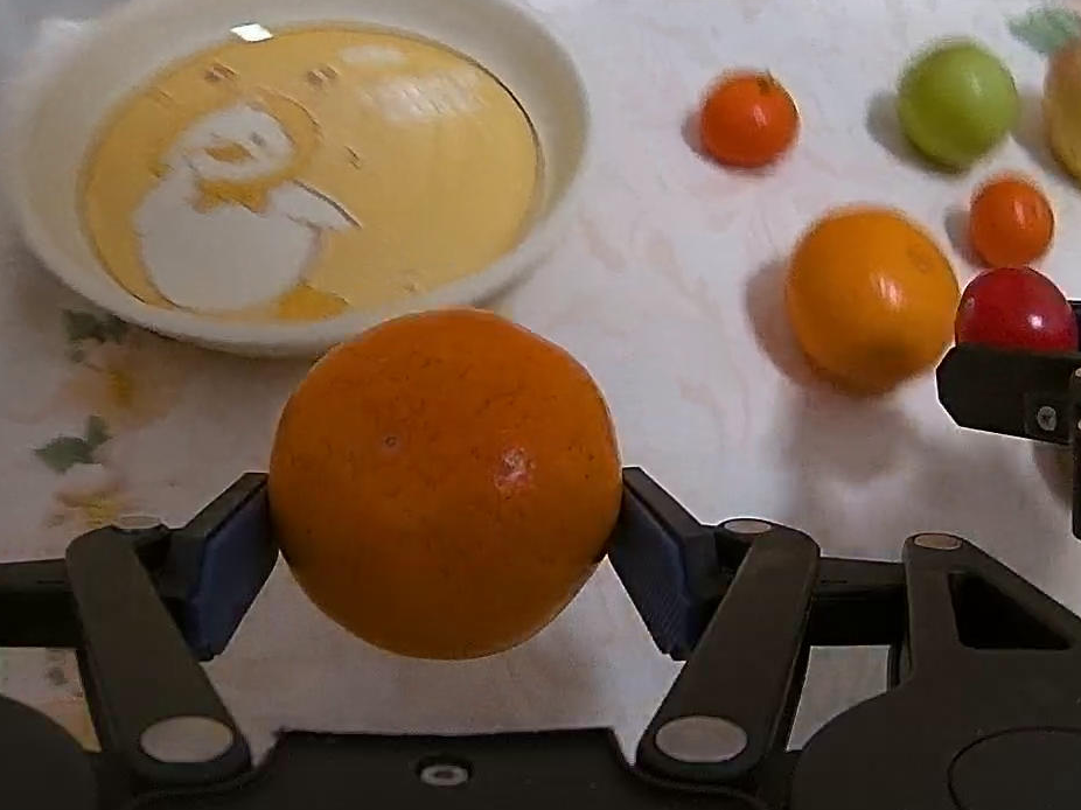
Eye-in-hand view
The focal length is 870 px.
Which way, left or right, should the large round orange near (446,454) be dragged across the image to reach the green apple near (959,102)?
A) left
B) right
B)

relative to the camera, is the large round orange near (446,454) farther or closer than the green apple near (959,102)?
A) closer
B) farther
A)

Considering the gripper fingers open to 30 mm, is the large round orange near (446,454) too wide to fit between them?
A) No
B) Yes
B)

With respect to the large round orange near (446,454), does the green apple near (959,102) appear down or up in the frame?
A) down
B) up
B)

